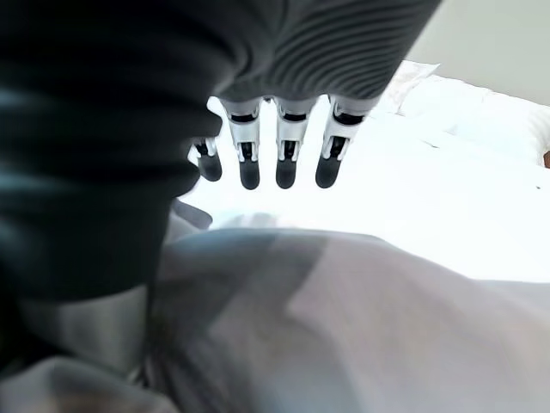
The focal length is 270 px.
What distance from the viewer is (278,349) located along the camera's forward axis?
0.418ft

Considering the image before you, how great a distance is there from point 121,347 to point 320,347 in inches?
3.61

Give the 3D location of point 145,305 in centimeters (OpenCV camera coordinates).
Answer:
(-3.4, 2.6, 8.1)

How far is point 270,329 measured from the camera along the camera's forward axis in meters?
0.133

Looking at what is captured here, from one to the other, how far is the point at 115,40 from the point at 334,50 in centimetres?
5.8

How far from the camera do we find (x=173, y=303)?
12.8 cm

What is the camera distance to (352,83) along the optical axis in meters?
0.094

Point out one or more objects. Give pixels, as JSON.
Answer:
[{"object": "grey garment", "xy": [344, 327]}]

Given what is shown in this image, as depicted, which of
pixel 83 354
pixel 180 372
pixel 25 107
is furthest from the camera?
pixel 180 372

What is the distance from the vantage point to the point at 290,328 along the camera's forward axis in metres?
0.135

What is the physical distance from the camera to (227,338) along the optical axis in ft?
0.408

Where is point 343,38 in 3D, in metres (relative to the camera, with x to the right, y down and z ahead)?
(0.022, -0.049, 0.074)

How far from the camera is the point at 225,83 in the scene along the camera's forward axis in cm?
7.3

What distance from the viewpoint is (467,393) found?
0.446 feet

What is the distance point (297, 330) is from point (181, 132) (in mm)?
110

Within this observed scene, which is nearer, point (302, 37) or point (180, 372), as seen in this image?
point (302, 37)

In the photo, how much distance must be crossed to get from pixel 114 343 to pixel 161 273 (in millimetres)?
64

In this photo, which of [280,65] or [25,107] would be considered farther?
[280,65]
